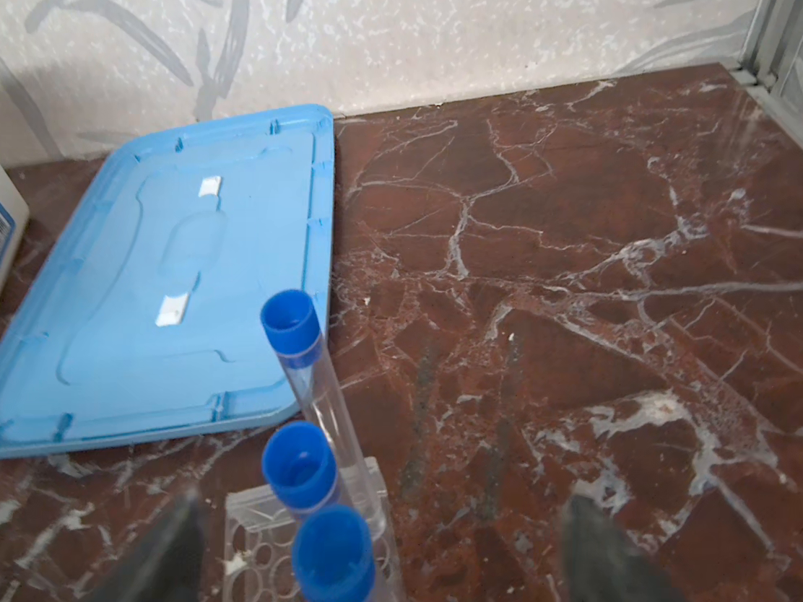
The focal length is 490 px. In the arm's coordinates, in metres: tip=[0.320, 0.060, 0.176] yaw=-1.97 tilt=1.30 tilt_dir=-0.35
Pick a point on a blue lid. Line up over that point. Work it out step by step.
Blue lid: pixel (333, 552)
Where the gripper would land: (374, 526)
Gap right in the image: about -0.008 m
Gap up in the image: about -0.004 m
Image right, in the arm's axes = (cos(yaw), sin(yaw)) = (cos(-1.97), sin(-1.97)) = (-0.389, -0.921)
Image up, in the arm's axes = (-sin(yaw), cos(yaw)) = (0.921, -0.389)
Move = gap right * image right + gap up * image up = -0.008 * (-0.389, -0.921) + (-0.004) * (0.921, -0.389) = (-0.001, 0.009) m
Goal = tip + move = (0.320, 0.060) + (-0.001, 0.009) = (0.319, 0.069) m
Distance to move = sqrt((-0.001)^2 + 0.009^2) = 0.009 m
Lined up already (within 0.02 m)? 0.009 < 0.02, so yes
